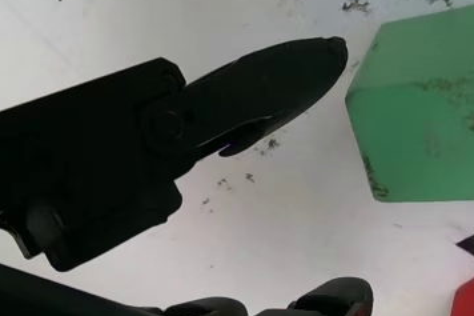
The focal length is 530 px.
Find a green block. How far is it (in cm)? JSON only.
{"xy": [437, 99], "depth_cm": 15.5}
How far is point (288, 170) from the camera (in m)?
0.271
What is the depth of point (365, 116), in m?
0.169
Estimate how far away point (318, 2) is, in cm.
20.1
